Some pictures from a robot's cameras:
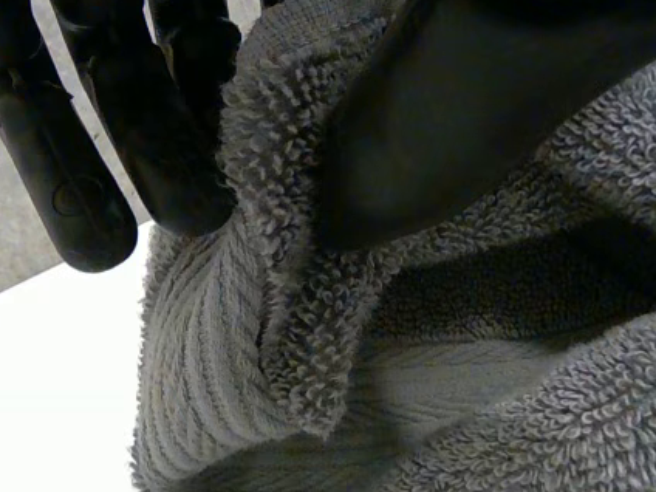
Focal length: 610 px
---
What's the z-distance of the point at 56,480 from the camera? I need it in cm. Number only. 33.3
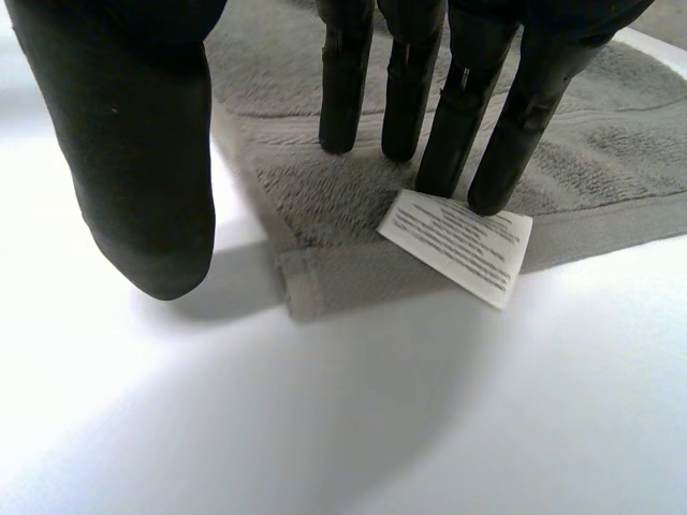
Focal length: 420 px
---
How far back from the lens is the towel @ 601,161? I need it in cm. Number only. 20.8
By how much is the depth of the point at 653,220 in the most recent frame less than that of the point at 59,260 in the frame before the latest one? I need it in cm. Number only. 40.6
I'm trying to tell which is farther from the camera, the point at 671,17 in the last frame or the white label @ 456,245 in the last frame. point at 671,17 in the last frame
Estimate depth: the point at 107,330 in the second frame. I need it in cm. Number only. 10.8
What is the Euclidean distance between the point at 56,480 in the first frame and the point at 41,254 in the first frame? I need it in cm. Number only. 30.9
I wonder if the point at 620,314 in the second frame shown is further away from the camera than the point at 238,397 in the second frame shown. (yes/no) Yes
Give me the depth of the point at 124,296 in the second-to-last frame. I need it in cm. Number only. 49.5
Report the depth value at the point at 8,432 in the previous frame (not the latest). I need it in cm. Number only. 37.8
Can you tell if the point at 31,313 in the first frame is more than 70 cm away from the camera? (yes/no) No
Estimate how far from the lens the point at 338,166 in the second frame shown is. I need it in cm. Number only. 16.8
